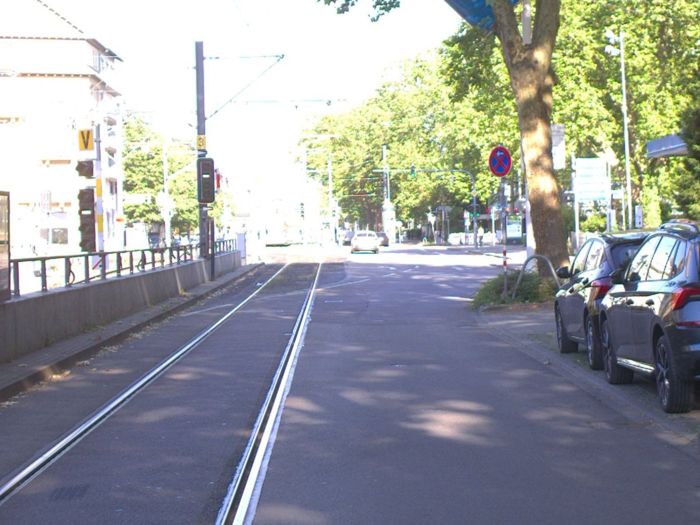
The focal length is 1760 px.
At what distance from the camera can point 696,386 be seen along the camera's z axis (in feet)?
46.7

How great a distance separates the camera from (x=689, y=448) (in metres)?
12.0

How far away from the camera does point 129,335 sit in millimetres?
24174

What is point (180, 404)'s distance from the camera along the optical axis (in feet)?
49.3

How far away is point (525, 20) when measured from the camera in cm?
3402

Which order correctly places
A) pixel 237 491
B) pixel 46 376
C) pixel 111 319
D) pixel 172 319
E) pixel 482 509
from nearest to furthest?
1. pixel 482 509
2. pixel 237 491
3. pixel 46 376
4. pixel 111 319
5. pixel 172 319

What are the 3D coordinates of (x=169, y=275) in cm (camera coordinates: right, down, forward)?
(-363, 26, 3544)

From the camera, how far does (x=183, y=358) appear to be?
20940 millimetres

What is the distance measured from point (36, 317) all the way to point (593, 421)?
8594 mm

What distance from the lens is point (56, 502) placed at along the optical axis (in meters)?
9.67

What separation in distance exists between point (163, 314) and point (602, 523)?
20.6 metres

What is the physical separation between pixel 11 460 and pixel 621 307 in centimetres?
736

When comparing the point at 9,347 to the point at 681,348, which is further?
the point at 9,347

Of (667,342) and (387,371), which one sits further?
(387,371)

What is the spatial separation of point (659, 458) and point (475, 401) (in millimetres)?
3925

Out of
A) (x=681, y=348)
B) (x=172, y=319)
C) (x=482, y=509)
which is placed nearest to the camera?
(x=482, y=509)

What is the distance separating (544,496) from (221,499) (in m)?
1.79

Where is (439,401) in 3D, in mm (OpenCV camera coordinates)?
(775, 1188, 15260)

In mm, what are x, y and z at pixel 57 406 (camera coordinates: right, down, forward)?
(-2509, 1226, 15149)

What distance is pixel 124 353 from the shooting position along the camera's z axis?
70.7 ft

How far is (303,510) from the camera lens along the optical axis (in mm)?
9330

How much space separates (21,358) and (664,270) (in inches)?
283

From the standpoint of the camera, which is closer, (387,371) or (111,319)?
(387,371)
